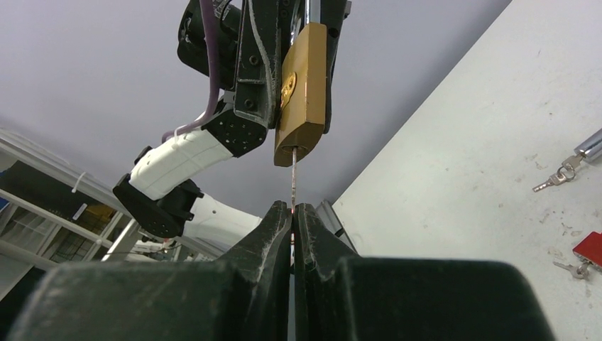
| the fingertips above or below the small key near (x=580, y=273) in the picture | Above |
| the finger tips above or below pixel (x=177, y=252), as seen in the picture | Above |
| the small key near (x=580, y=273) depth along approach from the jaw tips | 4.6 centimetres |
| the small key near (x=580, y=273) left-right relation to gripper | Right |
